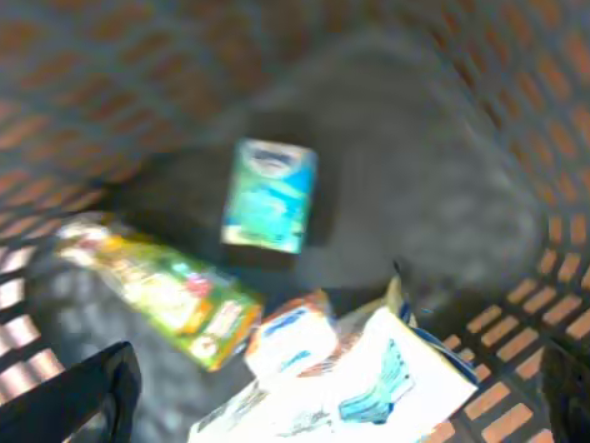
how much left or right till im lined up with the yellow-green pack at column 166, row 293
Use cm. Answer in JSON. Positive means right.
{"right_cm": -12.5}
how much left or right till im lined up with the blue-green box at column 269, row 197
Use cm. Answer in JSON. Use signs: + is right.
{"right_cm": -5.6}
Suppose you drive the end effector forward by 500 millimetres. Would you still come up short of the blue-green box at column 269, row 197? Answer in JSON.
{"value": false}
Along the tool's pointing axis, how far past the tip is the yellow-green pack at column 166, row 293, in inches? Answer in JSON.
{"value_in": 6.5}
